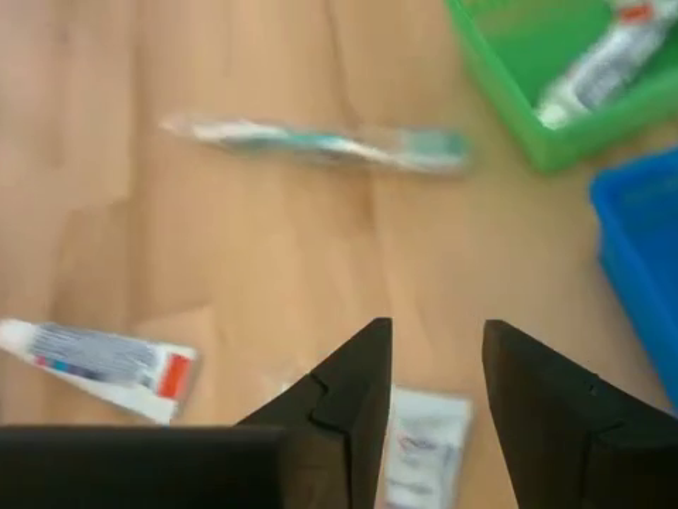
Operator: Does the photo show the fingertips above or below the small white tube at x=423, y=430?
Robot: above
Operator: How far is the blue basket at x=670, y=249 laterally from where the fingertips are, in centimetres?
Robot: 11.1 right
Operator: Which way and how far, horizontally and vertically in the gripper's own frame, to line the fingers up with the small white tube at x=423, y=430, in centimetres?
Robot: 0.3 left; 7.7 down
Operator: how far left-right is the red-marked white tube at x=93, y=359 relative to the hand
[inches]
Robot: 6.2 left
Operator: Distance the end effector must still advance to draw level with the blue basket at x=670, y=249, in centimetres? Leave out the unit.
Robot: 10.0
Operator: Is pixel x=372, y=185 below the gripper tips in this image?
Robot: no
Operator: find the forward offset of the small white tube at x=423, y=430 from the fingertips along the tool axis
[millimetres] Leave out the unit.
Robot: 55
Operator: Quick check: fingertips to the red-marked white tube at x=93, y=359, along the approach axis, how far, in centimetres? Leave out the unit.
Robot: 9.0
